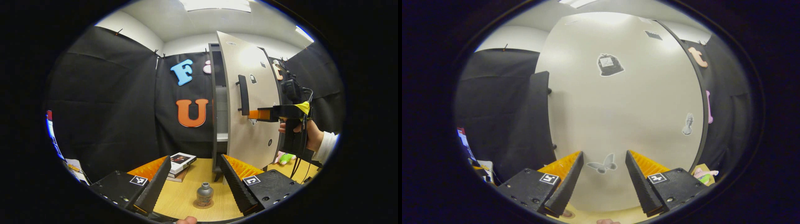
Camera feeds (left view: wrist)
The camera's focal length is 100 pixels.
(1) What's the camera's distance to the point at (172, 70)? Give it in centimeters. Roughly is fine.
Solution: 100 cm from the camera.
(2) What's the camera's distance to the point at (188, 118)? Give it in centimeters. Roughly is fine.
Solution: I'd estimate 89 cm.
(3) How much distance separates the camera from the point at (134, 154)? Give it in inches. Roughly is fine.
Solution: Close to 26 in.
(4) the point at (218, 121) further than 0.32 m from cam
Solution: Yep
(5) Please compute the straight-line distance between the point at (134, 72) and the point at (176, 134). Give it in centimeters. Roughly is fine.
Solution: Around 79 cm, point to point.
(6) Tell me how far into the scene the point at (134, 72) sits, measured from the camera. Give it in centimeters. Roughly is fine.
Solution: About 72 cm.
